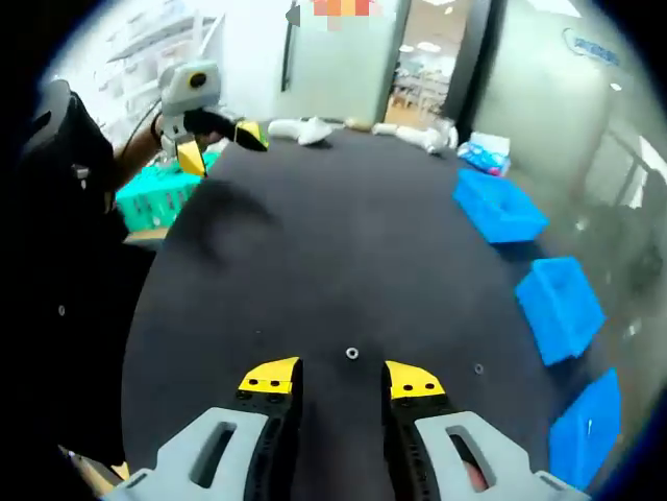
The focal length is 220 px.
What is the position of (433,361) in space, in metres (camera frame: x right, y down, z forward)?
(0.072, 0.084, 0.154)

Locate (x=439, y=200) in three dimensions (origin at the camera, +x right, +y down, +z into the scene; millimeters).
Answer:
(150, -90, 316)

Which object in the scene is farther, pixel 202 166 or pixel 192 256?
pixel 192 256

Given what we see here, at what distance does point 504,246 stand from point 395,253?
0.647 feet

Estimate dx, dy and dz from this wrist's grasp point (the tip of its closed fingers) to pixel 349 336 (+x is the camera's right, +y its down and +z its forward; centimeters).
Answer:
(-0.7, 0.5, 3.4)

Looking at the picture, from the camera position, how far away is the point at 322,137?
370 millimetres

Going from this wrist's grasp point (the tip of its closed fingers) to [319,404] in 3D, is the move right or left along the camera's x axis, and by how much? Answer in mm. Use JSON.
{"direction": "left", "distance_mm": 28}

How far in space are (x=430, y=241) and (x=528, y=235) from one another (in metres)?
0.221

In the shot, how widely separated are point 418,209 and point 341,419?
265mm

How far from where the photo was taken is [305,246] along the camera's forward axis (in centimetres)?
21.6

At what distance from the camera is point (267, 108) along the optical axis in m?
1.314

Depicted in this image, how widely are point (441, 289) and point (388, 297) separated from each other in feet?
0.196

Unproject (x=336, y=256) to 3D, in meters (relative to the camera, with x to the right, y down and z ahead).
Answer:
(-0.007, -0.002, 0.212)

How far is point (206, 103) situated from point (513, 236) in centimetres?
47.6

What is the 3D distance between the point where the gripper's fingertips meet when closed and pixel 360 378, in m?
0.034

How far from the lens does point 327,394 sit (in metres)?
0.131

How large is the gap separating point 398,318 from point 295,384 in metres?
0.120

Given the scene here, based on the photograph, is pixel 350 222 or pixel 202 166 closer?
pixel 202 166

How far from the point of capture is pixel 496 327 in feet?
0.593

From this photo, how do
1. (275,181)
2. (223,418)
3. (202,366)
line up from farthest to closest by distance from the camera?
(275,181) → (202,366) → (223,418)

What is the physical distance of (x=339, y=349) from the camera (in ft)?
0.507

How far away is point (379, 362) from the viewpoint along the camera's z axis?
151 millimetres

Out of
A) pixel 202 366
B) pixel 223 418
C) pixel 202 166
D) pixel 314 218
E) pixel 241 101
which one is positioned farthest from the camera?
pixel 241 101

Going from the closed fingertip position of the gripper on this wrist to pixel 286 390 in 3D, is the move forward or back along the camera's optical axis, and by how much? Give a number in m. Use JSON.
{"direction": "back", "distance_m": 0.057}

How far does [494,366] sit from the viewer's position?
0.498 feet

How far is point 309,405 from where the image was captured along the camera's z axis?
0.406ft

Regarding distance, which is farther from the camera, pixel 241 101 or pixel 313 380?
pixel 241 101
